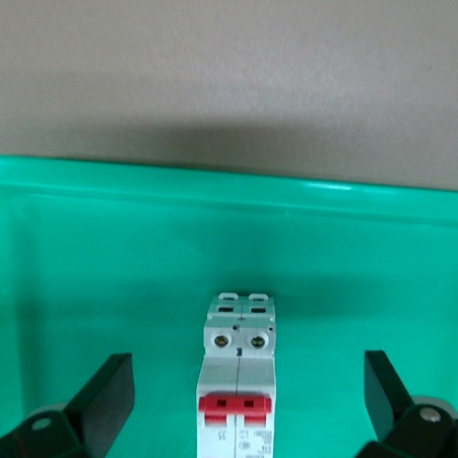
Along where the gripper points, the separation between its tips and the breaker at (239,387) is 9 mm.
